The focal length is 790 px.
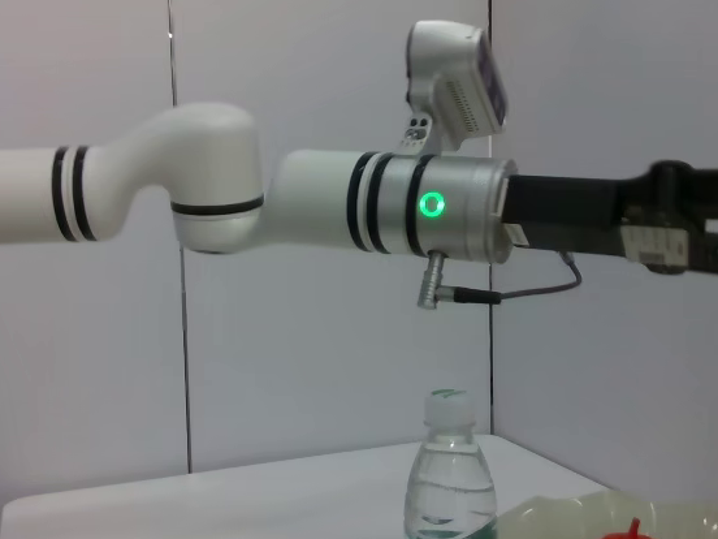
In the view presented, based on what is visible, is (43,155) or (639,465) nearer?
(43,155)

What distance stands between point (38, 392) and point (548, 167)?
0.628m

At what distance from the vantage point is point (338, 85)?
0.962 metres

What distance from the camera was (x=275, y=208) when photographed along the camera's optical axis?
54.6 cm

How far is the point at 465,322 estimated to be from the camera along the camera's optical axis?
1.046 meters

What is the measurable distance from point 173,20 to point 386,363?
1.580 ft

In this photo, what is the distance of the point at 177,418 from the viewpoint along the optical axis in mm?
928

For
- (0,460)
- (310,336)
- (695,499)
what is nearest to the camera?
(695,499)

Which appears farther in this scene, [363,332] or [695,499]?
[363,332]

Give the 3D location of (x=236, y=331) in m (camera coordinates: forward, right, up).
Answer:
(0.945, -0.147, -0.074)

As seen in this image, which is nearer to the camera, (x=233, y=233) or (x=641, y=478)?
(x=233, y=233)

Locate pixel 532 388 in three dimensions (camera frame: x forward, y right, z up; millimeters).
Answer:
(977, 217, -149)

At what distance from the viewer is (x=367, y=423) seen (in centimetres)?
101.1

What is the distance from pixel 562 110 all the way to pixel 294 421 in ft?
1.607

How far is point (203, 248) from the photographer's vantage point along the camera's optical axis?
0.572m

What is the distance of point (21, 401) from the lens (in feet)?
2.852

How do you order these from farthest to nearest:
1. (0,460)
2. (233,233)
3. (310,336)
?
(310,336)
(0,460)
(233,233)

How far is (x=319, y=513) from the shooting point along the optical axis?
2.592 ft

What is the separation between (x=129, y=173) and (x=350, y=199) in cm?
16.2

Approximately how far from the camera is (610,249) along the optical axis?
0.464 meters

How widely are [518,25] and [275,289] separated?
0.439 m

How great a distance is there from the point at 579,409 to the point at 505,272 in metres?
0.213

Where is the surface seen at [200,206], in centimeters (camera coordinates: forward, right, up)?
(55.1, -10.9, 4.4)
